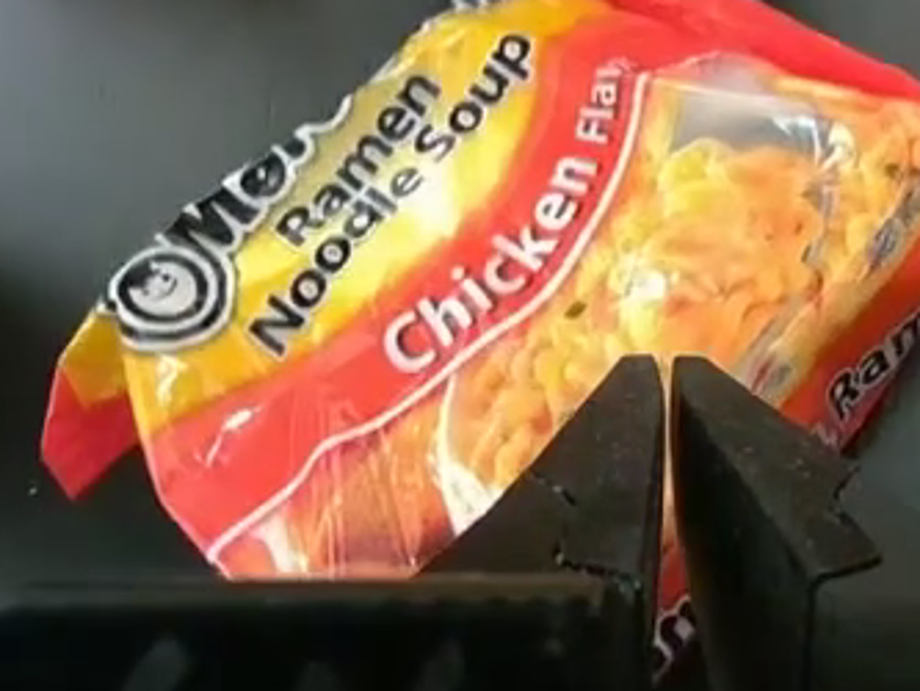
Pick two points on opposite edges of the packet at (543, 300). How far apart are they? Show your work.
Actual size ~ 12.8 cm
Edges: (216, 562), (853, 54)
Size in pixels = sqrt((853 - 216)**2 + (562 - 54)**2) = 815 px
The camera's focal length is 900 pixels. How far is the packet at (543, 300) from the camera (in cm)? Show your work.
Distance from the camera = focal length * actual size / size in pixels = 900 * 12.8 / 815 = 14.1 cm
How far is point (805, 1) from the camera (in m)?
0.191
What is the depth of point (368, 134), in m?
0.157
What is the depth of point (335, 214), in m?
0.149
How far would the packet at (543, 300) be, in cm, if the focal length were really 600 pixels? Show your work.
Distance from the camera = focal length * actual size / size in pixels = 600 * 12.8 / 815 = 9.4 cm
